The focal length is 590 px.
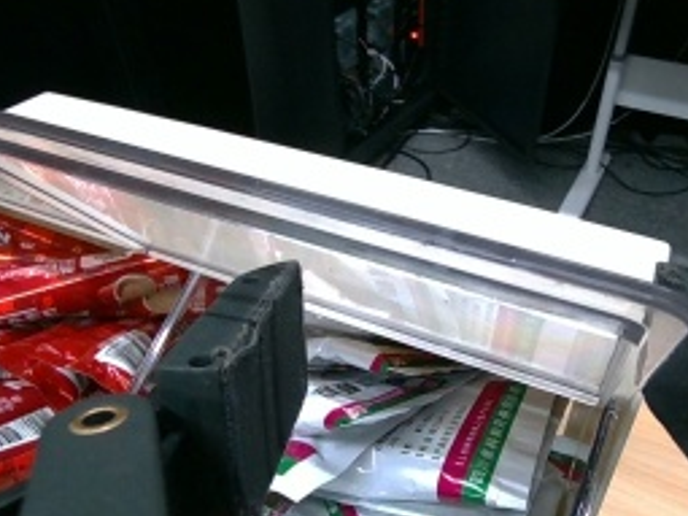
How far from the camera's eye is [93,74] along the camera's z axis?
4.498ft

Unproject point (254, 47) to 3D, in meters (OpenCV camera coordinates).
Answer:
(-0.211, -0.516, 1.507)

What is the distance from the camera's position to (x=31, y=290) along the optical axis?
0.210 metres

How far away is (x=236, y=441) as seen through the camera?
0.241 feet

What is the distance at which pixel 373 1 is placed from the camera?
1.751 m

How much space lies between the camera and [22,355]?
0.181 metres

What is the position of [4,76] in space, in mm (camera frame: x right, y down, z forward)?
(-644, -346, 1242)

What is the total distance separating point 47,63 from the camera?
1294 mm

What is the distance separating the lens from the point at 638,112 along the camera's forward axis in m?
1.905

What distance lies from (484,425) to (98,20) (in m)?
1.409

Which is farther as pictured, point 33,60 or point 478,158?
point 478,158

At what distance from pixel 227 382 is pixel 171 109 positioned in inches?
62.78

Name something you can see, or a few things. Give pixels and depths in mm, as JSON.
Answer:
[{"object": "white packets", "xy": [451, 468], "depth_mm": 152}]

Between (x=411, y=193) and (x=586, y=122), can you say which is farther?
(x=586, y=122)

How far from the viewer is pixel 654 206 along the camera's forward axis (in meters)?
1.662

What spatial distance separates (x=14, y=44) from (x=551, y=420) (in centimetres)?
134.6

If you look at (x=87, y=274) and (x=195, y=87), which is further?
(x=195, y=87)

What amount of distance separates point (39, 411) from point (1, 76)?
125.2 cm
